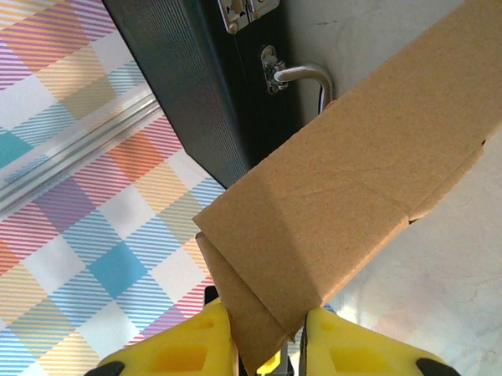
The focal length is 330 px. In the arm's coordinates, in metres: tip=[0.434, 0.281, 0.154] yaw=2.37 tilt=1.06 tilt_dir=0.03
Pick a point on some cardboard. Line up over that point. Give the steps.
Cardboard: at (299, 225)
Going straight down, the gripper lands at: (269, 325)
Gap right in the image ~ -0.015 m (measured in the arm's xy plane; from this camera angle, the point appears right of the landing spot)
Gap up in the image ~ 0.009 m
Image right, in the arm's axes = (cos(yaw), sin(yaw)) = (cos(2.37), sin(2.37)) = (-0.717, 0.697)
Image up, in the arm's axes = (-sin(yaw), cos(yaw)) = (-0.697, -0.717)
Move = gap right * image right + gap up * image up = -0.015 * (-0.717, 0.697) + 0.009 * (-0.697, -0.717) = (0.004, -0.017) m
New position = tip + move = (0.434, 0.281) + (0.004, -0.017) = (0.438, 0.264) m
Length of the move = sqrt(0.004**2 + (-0.017)**2) = 0.017 m
Lined up before the move (within 0.02 m)? 0.017 < 0.02, so yes
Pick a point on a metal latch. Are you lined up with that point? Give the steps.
Metal latch: at (238, 12)
Going straight down, the gripper lands at: (269, 325)
Gap right in the image ~ -0.140 m
Gap up in the image ~ -0.024 m (measured in the arm's xy plane; from this camera angle, the point appears above the landing spot)
Image right, in the arm's axes = (cos(yaw), sin(yaw)) = (cos(2.37), sin(2.37)) = (-0.717, 0.697)
Image up, in the arm's axes = (-sin(yaw), cos(yaw)) = (-0.697, -0.717)
Move = gap right * image right + gap up * image up = -0.140 * (-0.717, 0.697) + (-0.024) * (-0.697, -0.717) = (0.117, -0.080) m
New position = tip + move = (0.434, 0.281) + (0.117, -0.080) = (0.551, 0.201) m
Length of the move = sqrt(0.117**2 + (-0.080)**2) = 0.142 m
Lined up (within 0.02 m)? 0.142 >= 0.02, so no
